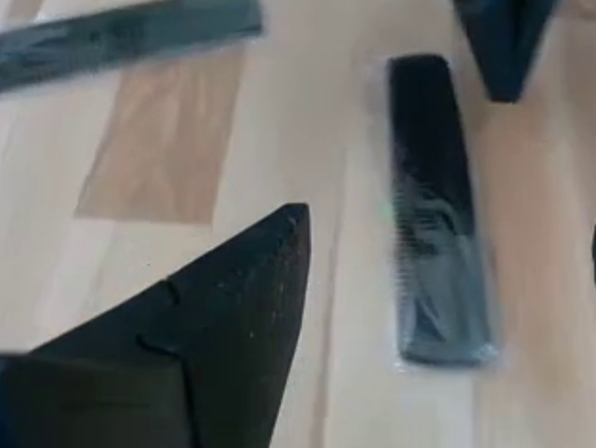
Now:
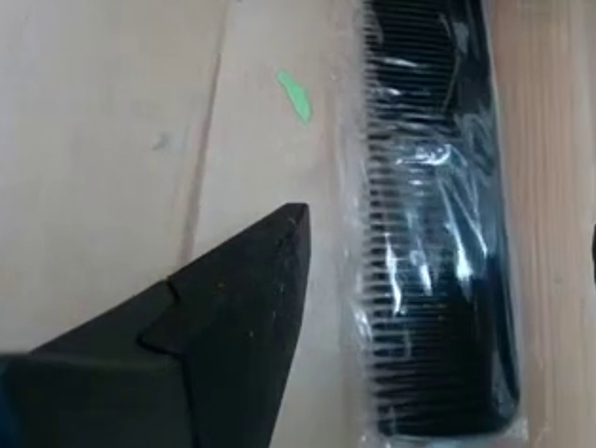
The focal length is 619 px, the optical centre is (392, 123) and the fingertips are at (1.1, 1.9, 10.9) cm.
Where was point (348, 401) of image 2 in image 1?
[386, 345]
